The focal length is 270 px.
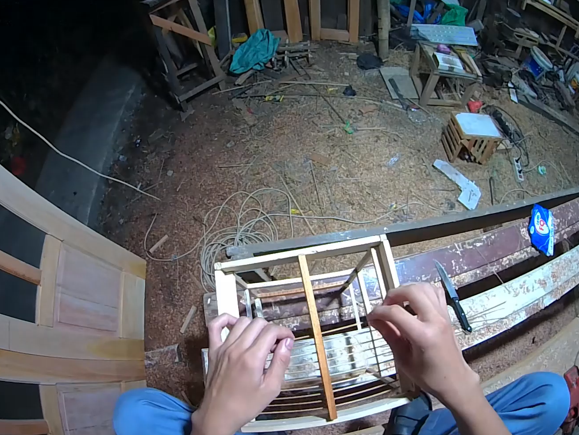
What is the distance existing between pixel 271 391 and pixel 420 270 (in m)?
0.54

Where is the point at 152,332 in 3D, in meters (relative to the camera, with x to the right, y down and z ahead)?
(-0.682, 0.576, 1.146)

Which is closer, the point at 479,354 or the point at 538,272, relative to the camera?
the point at 538,272

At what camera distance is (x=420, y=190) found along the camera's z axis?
1.35 metres

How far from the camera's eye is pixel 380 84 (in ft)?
5.74

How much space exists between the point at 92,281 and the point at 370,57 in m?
2.32

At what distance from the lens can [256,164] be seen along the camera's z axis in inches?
59.86

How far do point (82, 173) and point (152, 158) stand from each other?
0.67 metres

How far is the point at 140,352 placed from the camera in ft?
3.49

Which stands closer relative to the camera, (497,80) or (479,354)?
(479,354)

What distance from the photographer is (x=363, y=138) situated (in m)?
1.54

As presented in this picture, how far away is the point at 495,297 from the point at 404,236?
13.46 inches

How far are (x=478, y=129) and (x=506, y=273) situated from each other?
787mm

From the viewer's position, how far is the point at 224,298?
312 millimetres

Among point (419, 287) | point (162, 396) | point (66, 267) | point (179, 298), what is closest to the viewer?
point (419, 287)

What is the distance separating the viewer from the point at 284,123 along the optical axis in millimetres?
1640

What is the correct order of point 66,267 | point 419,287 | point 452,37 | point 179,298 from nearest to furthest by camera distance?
point 419,287 → point 66,267 → point 179,298 → point 452,37

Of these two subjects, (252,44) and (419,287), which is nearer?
(419,287)

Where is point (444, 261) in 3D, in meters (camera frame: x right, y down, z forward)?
(0.414, 0.120, 0.639)

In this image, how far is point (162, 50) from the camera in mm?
1483

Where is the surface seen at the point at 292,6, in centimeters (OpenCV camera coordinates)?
(2.2, -173.2, 174.8)

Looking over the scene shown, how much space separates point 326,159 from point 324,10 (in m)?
1.50

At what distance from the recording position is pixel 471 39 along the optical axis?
5.440 ft
